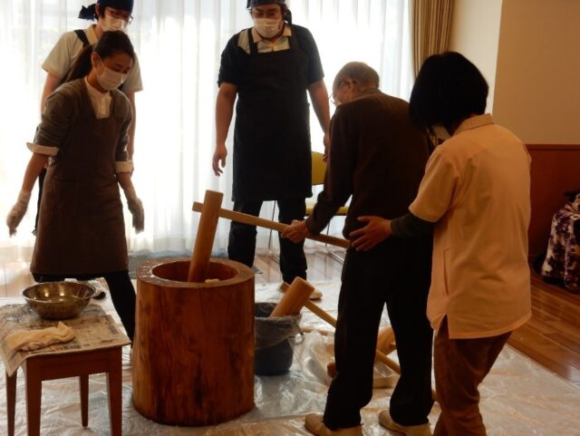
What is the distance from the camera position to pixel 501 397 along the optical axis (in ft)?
7.62

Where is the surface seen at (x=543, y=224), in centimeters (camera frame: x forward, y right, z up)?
(445, 170, -4)

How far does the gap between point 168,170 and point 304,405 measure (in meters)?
2.42

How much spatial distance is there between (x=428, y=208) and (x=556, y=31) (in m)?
3.36

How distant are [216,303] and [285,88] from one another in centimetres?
135

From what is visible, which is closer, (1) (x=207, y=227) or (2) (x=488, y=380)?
(1) (x=207, y=227)

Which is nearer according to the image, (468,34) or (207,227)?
(207,227)

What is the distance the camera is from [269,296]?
11.0ft

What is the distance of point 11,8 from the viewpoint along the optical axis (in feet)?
12.5

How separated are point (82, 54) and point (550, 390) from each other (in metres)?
2.02

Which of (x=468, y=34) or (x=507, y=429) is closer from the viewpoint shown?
(x=507, y=429)

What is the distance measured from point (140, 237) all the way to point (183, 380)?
245 cm

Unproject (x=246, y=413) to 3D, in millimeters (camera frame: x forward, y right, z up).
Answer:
(2107, -140, -622)

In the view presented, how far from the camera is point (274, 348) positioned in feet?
7.75

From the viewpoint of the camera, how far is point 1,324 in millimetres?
1767

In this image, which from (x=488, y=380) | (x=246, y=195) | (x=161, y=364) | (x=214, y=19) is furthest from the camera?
(x=214, y=19)

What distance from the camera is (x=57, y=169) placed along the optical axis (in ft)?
7.07

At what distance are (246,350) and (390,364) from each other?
0.54 m

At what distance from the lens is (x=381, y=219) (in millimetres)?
1714

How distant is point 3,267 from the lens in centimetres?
387

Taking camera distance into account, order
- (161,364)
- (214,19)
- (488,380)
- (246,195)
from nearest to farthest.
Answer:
1. (161,364)
2. (488,380)
3. (246,195)
4. (214,19)

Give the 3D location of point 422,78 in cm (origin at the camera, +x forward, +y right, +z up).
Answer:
(155, 31, 33)

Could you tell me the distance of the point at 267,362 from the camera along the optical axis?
7.81ft
